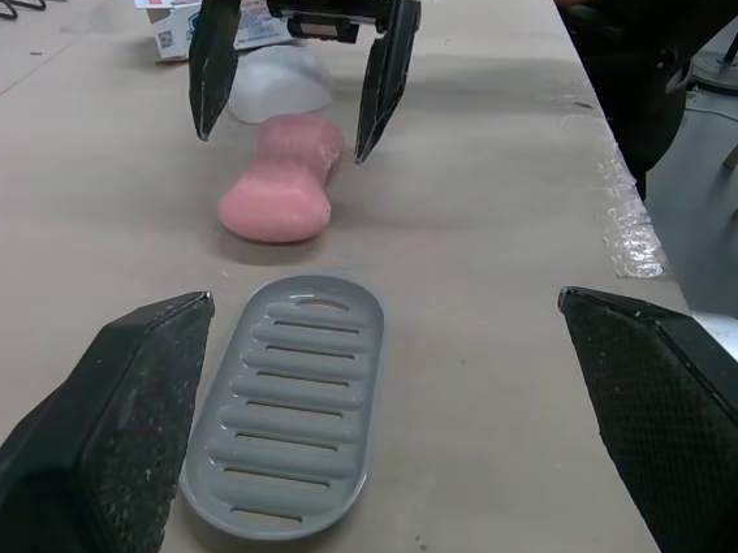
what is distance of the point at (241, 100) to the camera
~0.307 m
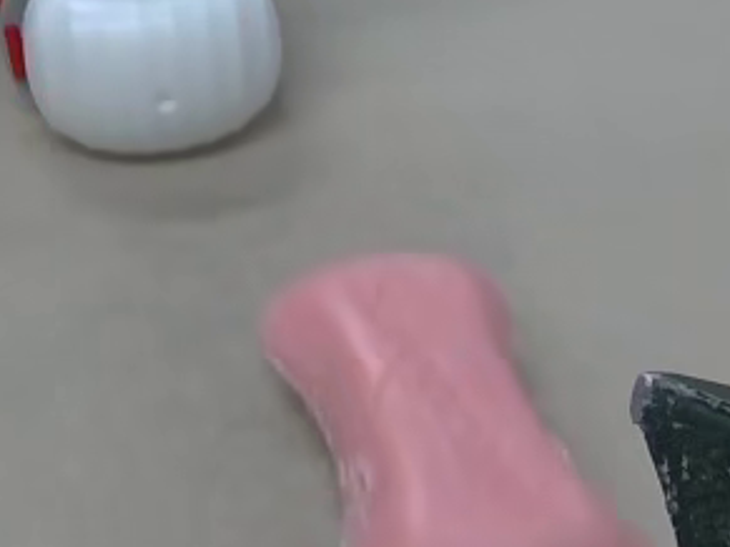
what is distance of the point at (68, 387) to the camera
~0.188 m
